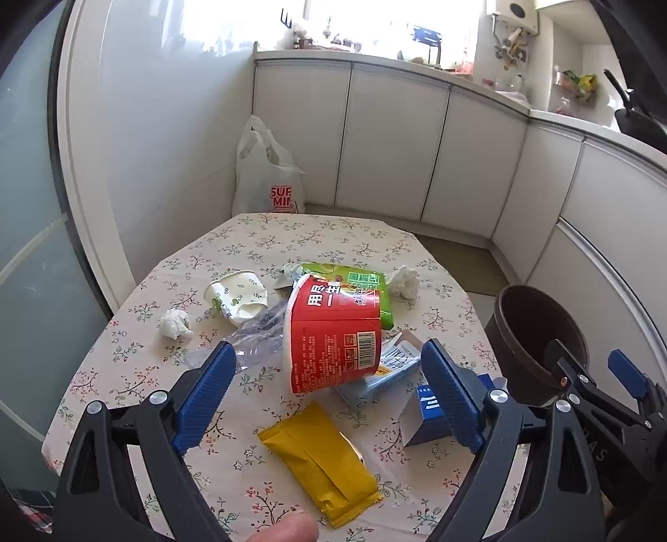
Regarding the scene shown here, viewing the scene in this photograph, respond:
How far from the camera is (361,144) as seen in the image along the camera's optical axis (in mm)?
945

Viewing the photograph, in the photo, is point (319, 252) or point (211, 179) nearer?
point (319, 252)

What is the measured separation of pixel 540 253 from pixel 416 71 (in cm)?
82.9

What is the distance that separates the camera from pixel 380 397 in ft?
0.905

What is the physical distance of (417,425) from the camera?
0.694ft

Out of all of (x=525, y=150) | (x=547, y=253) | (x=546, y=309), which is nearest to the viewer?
(x=546, y=309)

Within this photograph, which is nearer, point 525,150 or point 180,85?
point 180,85

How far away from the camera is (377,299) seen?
0.775ft

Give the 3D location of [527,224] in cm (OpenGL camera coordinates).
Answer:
(80.9, 21.0, -79.8)

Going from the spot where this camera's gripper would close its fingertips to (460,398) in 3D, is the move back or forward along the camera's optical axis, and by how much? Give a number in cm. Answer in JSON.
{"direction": "back", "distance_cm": 5.7}

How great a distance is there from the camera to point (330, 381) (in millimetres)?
217

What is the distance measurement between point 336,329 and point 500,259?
1162 millimetres

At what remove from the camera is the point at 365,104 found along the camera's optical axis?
0.838 metres

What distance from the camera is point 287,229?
569mm

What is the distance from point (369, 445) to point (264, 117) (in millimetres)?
1128

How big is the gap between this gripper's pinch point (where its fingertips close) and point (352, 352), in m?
0.091

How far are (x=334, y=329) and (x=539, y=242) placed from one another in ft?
3.106

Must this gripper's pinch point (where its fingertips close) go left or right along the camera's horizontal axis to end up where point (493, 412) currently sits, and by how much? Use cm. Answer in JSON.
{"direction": "right", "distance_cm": 5.3}

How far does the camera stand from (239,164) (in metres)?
0.862

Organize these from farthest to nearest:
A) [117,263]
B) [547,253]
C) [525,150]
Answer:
[525,150] > [547,253] > [117,263]

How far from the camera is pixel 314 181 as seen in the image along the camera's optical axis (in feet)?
3.507

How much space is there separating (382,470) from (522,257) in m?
1.001

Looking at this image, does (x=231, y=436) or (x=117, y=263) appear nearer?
(x=231, y=436)

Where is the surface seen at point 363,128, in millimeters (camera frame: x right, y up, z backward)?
(138, 593, -901)

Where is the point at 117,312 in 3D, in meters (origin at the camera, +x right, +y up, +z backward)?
(-0.344, -0.060, -0.309)

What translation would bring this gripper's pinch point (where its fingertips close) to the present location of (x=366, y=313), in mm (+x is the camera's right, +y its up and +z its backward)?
(34, 1, -97)

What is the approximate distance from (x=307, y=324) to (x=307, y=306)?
0.020 metres
